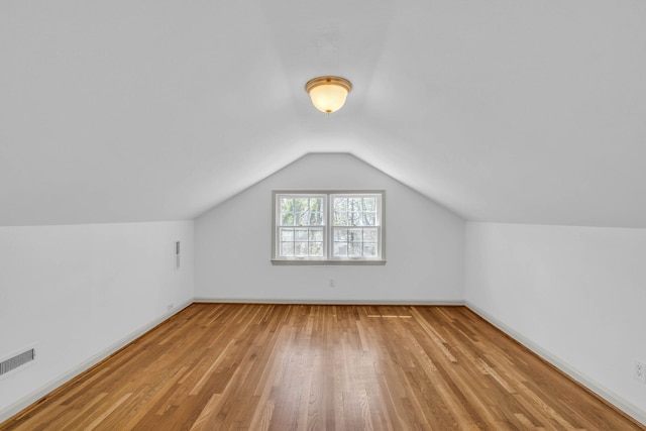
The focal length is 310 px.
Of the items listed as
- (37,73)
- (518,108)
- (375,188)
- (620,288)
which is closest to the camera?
(37,73)

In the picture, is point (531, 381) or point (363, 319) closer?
point (531, 381)

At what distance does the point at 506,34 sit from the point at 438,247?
4113 mm

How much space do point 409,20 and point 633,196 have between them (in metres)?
1.65

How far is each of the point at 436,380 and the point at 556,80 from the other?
242cm

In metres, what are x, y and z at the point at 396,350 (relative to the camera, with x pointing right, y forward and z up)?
(0.77, 3.32, -1.43)

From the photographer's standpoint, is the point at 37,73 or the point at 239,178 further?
the point at 239,178

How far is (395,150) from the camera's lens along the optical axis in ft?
11.9

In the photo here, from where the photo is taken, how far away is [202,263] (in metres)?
5.23

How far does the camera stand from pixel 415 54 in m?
1.80

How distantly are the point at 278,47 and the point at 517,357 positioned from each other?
355 centimetres

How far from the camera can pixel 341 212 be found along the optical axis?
17.4 feet

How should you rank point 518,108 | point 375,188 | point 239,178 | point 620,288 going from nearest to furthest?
point 518,108 → point 620,288 → point 239,178 → point 375,188

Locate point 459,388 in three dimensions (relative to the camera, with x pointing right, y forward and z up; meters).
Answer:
(1.13, 2.59, -1.42)

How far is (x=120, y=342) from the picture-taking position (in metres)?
3.37

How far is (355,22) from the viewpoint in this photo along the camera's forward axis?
1.70 m

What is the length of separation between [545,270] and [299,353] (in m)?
2.65

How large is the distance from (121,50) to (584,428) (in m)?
3.46

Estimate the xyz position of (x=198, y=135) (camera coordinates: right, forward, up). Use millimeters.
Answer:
(-985, 2480, 630)

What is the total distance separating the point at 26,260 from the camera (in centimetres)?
231

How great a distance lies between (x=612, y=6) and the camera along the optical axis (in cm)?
103

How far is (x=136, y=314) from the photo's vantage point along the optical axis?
368cm
